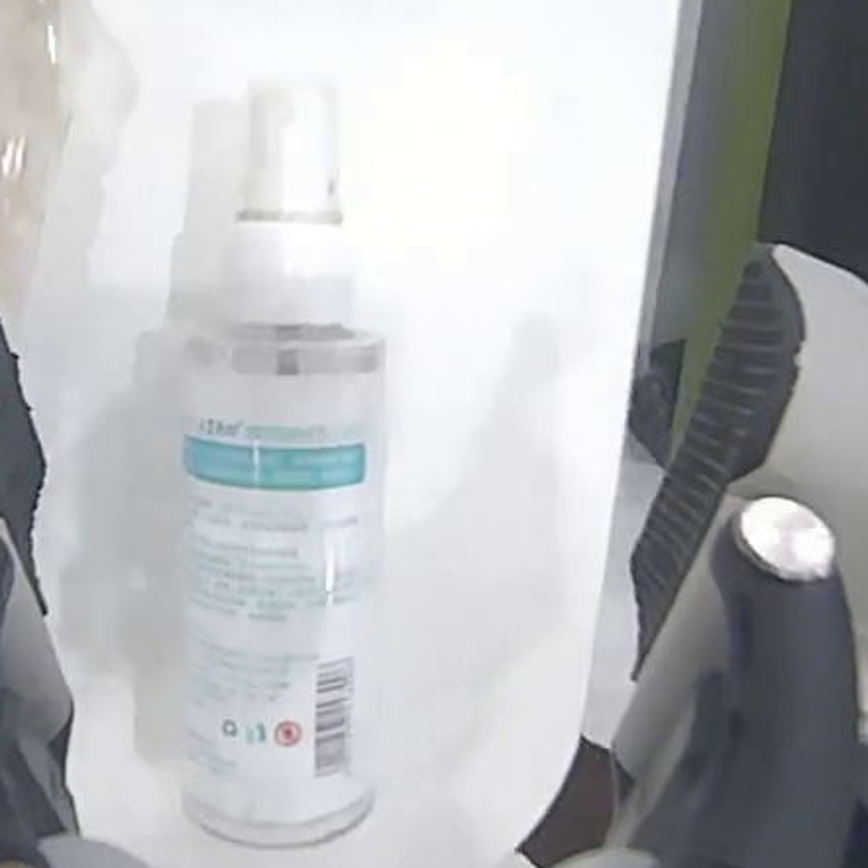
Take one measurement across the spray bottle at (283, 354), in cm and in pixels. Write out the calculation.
Physical size ≈ 15.2 cm
Opposite edges: (283, 85), (283, 843)
Size in pixels = 843 - 85 = 758 px
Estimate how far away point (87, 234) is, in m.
0.19
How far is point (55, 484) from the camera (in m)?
0.19
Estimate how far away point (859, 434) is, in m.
0.09
